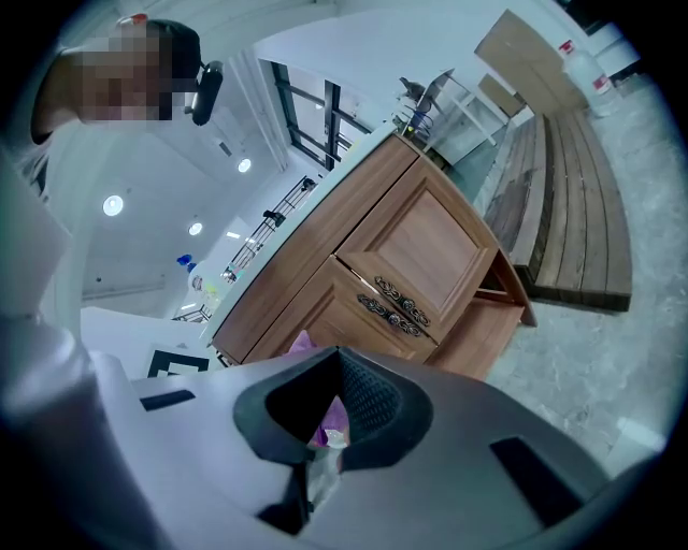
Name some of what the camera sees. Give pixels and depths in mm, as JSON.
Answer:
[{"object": "paneled doors", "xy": [429, 241], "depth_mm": 286}]

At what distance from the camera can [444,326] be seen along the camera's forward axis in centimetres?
28.5

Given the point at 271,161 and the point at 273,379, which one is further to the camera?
the point at 271,161

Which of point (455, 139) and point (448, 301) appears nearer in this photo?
point (448, 301)

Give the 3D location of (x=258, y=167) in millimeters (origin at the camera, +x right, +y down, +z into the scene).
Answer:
(-2792, -3490, 4614)

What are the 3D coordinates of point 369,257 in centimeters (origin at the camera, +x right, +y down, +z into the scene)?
(4.8, -2.2, 27.2)

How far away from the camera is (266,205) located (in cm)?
522.9

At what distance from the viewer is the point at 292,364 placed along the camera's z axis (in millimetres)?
77

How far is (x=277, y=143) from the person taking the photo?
434.8cm

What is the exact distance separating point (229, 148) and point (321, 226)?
5.301m

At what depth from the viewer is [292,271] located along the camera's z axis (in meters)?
0.263

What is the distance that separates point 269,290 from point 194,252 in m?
6.155

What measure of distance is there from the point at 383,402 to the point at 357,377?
2.1 centimetres

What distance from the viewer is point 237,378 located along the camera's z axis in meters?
0.060

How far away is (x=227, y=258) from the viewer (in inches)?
192.86

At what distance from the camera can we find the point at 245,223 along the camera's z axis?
5083 mm

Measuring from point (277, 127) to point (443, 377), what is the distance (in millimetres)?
5862

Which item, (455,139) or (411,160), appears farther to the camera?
(455,139)
